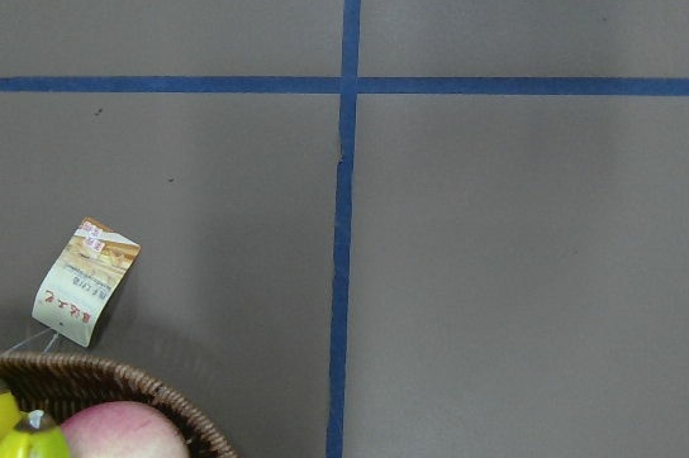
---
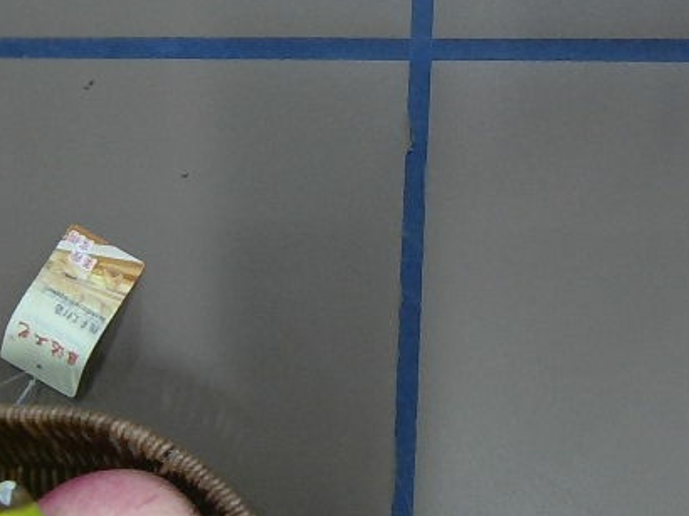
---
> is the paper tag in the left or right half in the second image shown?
left
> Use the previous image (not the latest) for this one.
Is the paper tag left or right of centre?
left
